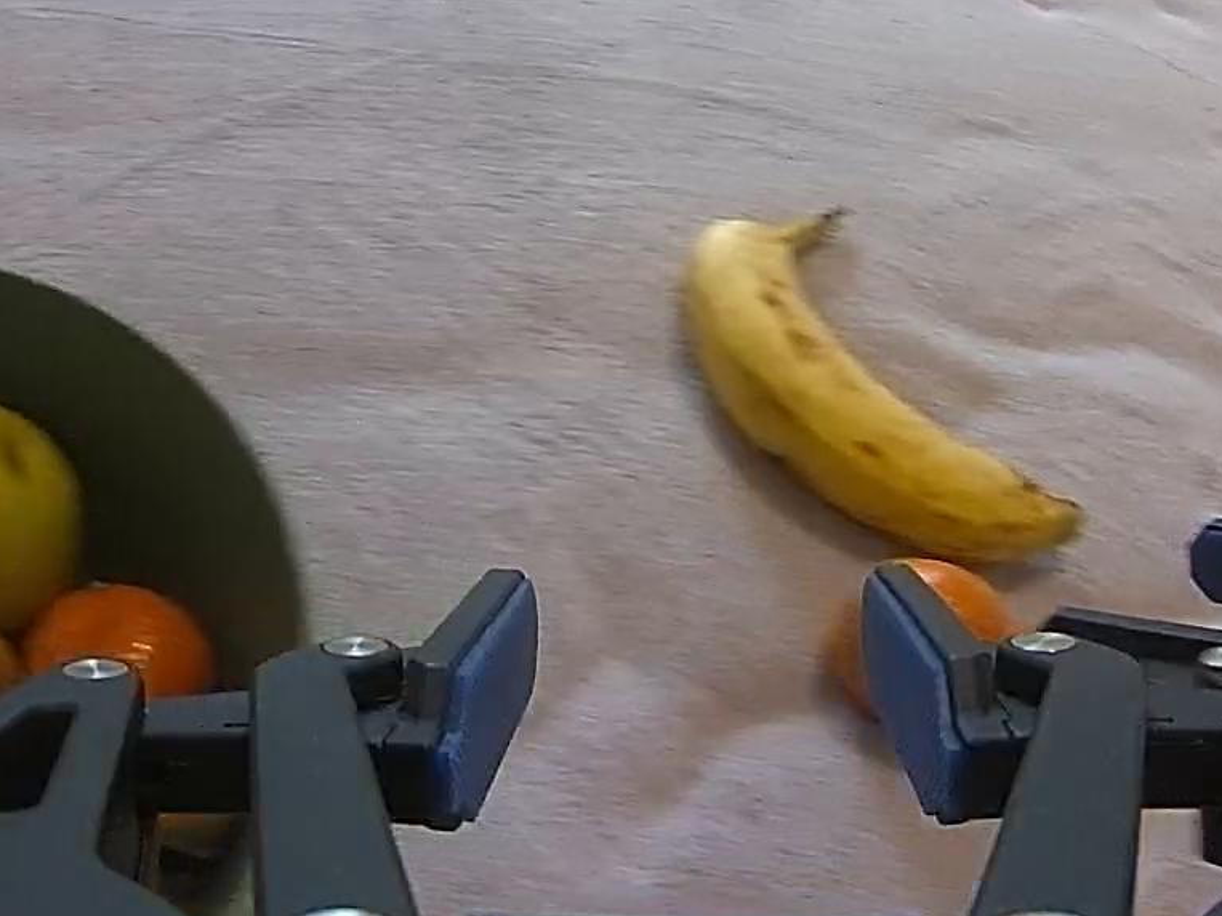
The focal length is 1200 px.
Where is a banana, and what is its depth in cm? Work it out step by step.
Location: (774, 364)
Edges: (710, 224), (984, 561)
Size in pixels = √((984 - 710)² + (561 - 224)²) = 434 px
Real size ≈ 13.5 cm
Distance from the camera = focal length · real size / size in pixels = 1200 · 13.5 / 434 = 37.3 cm
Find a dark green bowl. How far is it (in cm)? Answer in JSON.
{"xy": [170, 510], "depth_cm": 24.8}
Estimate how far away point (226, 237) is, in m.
0.359
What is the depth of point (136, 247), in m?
0.346
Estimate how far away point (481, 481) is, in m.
0.326
